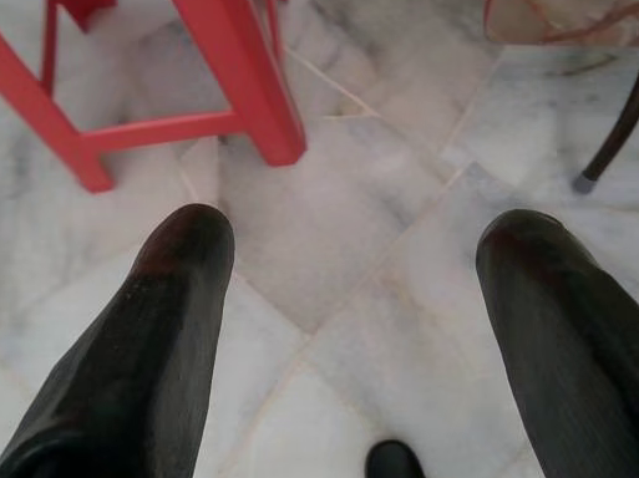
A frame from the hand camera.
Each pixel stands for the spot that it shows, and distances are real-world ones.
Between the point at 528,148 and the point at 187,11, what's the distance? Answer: It's about 49.7 centimeters.
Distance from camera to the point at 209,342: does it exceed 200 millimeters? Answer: No
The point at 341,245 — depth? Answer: Maybe 68.7 centimeters.
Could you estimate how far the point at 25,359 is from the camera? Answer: Its depth is about 68.3 centimeters.
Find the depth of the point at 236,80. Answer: Roughly 53.6 centimeters from the viewpoint.
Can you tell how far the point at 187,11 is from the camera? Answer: About 44.0 centimeters.
